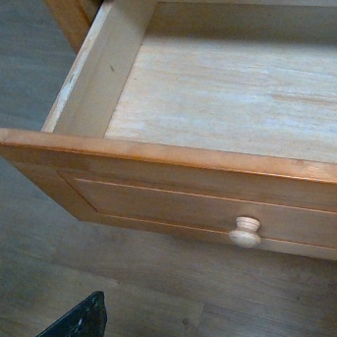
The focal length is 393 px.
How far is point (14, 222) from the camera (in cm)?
72.2
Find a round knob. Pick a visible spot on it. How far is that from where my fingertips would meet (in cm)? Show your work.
Where the fingertips would meet: at (257, 302), depth ≈ 10.0 cm
Round knob: at (245, 232), depth ≈ 29.2 cm
Ahead = object depth − fingertip depth = 29.2 − 10.0 = 19.2 cm
Right of the fingertips ≈ 0.7 cm
Down from the fingertips ≈ -0.9 cm
Straight-line distance = √(ahead² + right² + down²) = √(19.2² + 0.7² + (-0.9)²) = 19.2 cm
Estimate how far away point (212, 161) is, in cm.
24.3
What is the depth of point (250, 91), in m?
0.394
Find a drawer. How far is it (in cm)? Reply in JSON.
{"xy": [285, 102], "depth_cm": 38.3}
